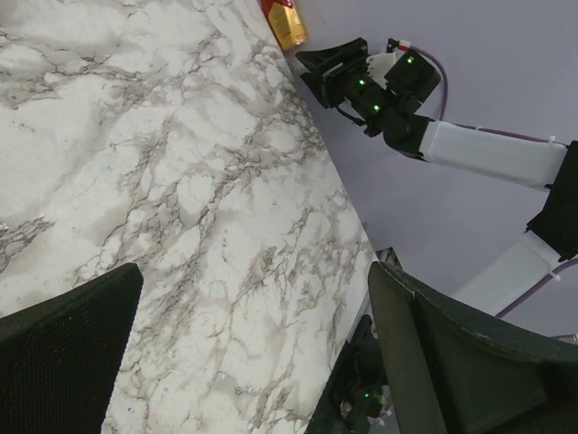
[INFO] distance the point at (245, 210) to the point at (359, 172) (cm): 37.1
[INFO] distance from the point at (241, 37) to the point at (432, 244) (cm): 55.3
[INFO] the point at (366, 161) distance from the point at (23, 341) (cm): 78.1
